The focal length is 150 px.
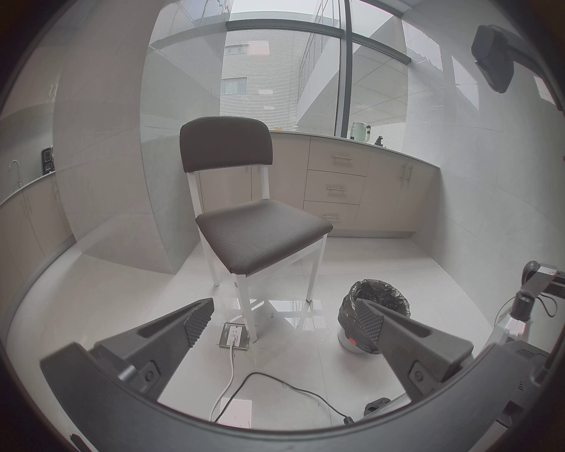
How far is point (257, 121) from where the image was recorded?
23.01 inches

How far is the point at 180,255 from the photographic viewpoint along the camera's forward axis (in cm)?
83.0

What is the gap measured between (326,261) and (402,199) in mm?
859

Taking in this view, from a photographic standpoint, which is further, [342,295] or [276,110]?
[276,110]

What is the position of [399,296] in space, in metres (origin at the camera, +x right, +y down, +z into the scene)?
(0.430, 0.257, 0.443)

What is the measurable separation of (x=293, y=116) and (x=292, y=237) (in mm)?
1383

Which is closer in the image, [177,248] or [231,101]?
[177,248]

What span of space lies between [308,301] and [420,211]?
1.348m

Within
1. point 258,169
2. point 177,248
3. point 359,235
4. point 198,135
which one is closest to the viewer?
point 198,135

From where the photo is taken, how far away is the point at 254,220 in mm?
498

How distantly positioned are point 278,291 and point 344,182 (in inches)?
33.08

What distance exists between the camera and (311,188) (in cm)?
103.9

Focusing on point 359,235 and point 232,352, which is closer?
point 232,352

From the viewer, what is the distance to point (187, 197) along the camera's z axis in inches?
35.34

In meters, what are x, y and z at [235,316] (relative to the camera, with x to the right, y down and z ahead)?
(-0.211, 0.407, 0.614)

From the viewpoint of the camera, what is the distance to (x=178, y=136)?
691mm

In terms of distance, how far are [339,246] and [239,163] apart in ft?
3.176

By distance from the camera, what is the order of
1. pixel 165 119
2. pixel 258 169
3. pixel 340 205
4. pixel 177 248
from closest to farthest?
pixel 165 119, pixel 177 248, pixel 258 169, pixel 340 205

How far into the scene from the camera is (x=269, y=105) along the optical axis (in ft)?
3.965

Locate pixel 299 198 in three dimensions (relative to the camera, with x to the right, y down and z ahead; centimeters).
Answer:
(12.4, -20.1, 107.3)

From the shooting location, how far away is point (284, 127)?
1.316 meters

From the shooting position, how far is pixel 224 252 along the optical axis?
1.144 ft

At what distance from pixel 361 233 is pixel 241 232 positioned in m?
1.206
